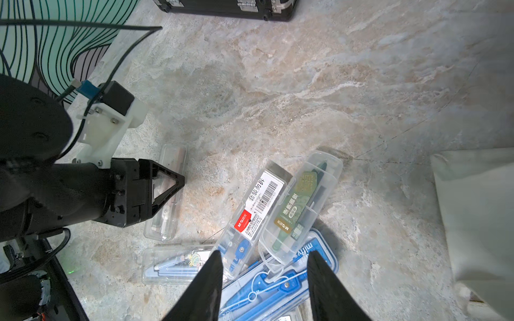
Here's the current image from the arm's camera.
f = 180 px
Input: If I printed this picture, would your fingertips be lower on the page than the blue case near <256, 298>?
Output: no
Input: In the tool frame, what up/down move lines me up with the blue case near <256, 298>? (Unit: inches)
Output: 5 inches down
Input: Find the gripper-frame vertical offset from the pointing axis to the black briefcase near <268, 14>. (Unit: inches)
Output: 6 inches up
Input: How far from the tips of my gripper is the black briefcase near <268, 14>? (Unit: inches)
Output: about 13 inches
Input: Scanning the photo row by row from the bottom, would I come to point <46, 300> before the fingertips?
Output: yes
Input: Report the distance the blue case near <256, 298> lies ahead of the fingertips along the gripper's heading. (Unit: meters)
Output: about 0.05 meters
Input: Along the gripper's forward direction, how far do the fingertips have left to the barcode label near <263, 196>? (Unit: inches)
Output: about 5 inches
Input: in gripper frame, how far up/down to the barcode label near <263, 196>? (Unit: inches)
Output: 2 inches down
